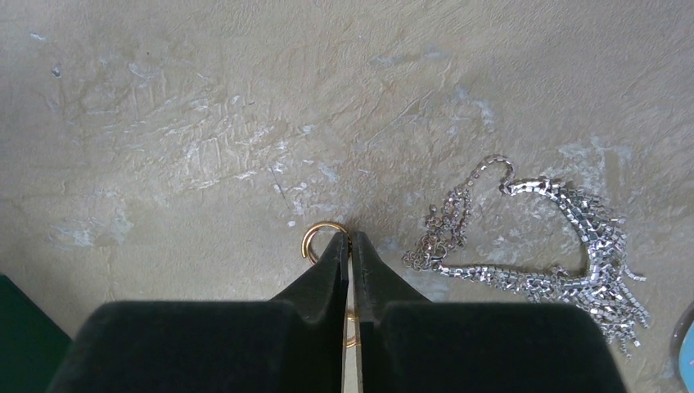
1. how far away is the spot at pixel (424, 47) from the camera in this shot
~128 mm
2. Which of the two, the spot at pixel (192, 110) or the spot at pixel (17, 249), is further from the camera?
the spot at pixel (17, 249)
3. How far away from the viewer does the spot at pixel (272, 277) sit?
~160 mm
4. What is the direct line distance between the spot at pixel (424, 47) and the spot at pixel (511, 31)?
~31 mm
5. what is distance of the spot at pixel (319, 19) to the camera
~127 mm
